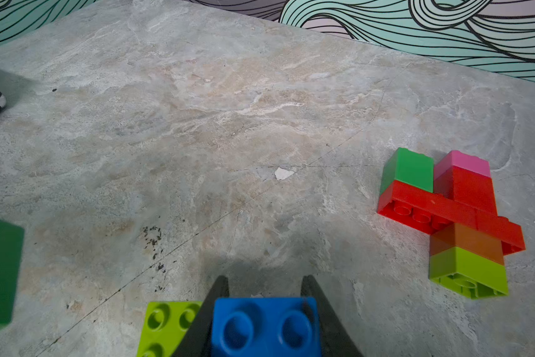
gap fingertips the blue brick at pixel (x=258, y=327): 3.0 centimetres
distance from fingertips to the green brick at pixel (x=468, y=274): 16.4 centimetres
